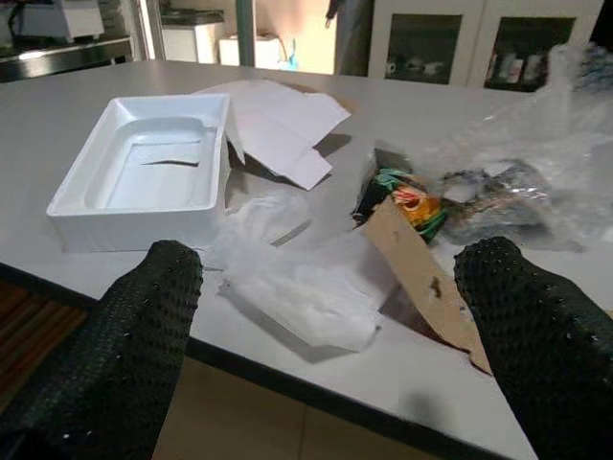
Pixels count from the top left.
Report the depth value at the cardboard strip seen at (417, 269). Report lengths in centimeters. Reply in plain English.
17.9 centimetres.
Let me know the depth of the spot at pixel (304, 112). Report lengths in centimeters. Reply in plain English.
Approximately 36.8 centimetres.
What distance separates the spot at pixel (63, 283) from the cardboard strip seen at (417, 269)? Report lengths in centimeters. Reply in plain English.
Approximately 17.6 centimetres.
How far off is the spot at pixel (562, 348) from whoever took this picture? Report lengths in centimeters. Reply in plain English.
The spot at pixel (562, 348) sits about 6.5 centimetres away.
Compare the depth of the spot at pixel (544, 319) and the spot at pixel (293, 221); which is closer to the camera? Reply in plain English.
Pretty sure it's the spot at pixel (544, 319).
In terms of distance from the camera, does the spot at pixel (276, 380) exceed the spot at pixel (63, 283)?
nope
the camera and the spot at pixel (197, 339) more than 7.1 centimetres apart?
yep
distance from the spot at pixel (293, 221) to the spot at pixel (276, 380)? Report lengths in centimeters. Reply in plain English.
I get 11.6 centimetres.
